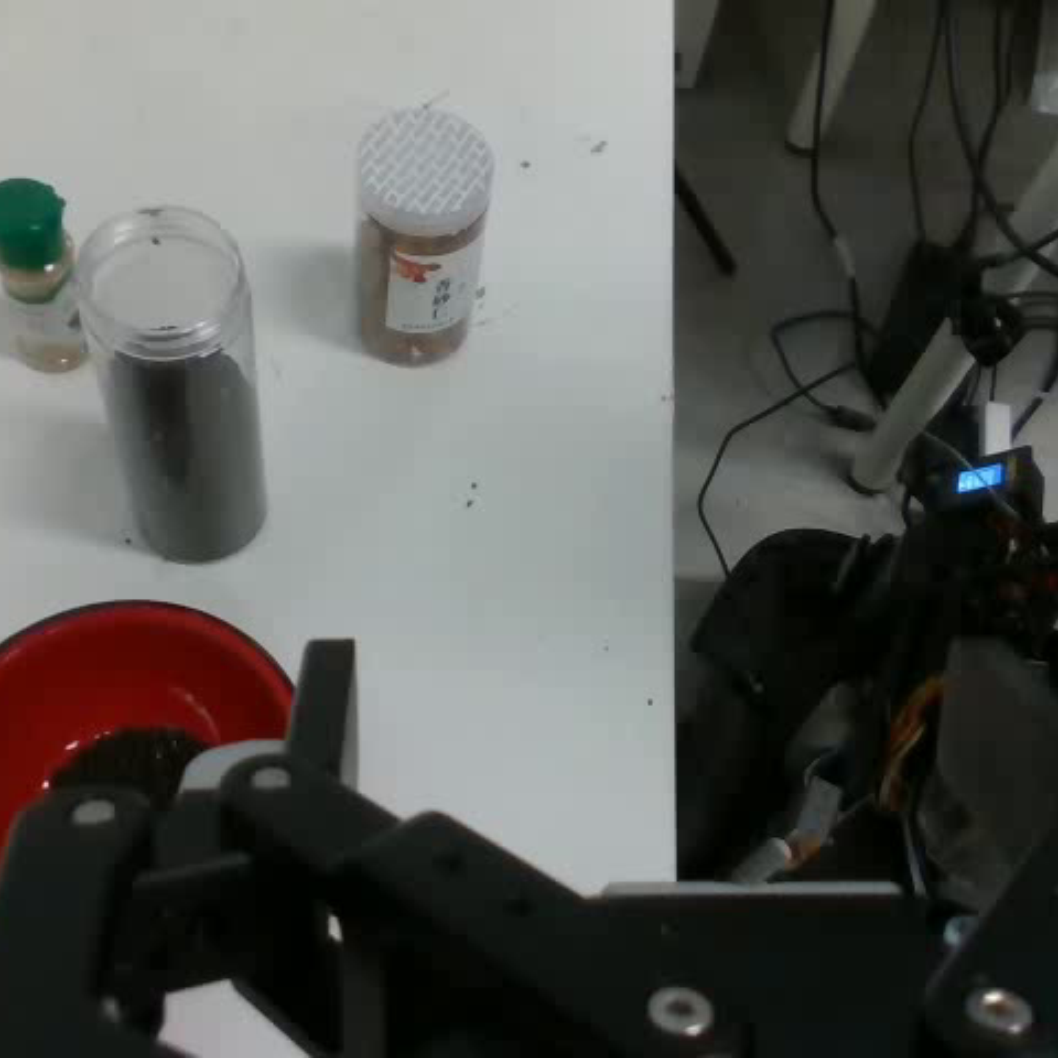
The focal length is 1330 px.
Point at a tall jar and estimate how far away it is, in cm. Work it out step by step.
Position in the image: (173, 386)
Endpoints: (105, 392), (256, 378)
Size in the image = sqrt((256 - 105)**2 + (392 - 378)**2) = 152 px
Actual size ~ 6.0 cm
Distance = focal length * actual size / size in the image = 1330 * 6.0 / 152 = 52.5 cm
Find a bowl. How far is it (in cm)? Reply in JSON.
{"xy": [89, 748], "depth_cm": 57.9}
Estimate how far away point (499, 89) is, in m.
0.80
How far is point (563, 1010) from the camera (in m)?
0.10
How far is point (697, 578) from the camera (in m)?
1.27
